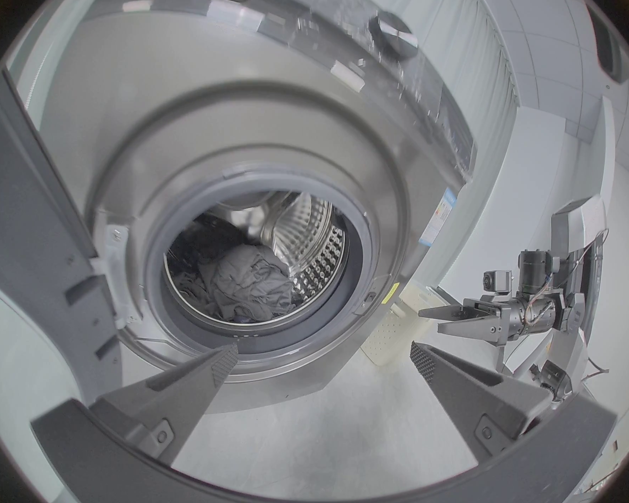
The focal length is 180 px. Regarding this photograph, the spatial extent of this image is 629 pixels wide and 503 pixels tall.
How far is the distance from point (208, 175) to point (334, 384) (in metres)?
0.756

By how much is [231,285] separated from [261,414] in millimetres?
415

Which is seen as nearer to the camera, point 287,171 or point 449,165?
point 287,171

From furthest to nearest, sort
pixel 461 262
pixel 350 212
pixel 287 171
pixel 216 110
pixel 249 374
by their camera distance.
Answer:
pixel 461 262 → pixel 249 374 → pixel 350 212 → pixel 287 171 → pixel 216 110

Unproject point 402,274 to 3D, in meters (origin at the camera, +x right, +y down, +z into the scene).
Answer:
(0.177, 0.047, 0.343)

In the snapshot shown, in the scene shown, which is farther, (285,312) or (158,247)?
(285,312)

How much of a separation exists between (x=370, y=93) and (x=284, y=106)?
0.084 metres

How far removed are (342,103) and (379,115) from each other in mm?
44

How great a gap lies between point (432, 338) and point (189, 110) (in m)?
1.580

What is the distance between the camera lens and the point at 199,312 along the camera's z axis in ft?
0.920

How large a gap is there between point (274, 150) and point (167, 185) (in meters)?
0.098

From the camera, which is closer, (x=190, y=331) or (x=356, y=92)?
(x=356, y=92)

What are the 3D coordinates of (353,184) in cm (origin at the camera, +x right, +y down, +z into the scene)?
(4.5, -7.7, 20.1)

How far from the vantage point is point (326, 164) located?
6.91 inches

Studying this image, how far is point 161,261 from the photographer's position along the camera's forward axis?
0.149 metres

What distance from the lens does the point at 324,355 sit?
38.2 cm

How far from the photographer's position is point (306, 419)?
0.449m

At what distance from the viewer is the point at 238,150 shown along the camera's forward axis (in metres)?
0.137

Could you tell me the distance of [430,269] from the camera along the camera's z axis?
172.7cm

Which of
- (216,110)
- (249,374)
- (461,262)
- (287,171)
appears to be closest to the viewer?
(216,110)

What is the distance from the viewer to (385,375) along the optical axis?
2.333 feet

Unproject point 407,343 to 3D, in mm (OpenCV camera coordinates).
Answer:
(418, 419, 719)

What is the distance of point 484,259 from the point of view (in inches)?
63.19
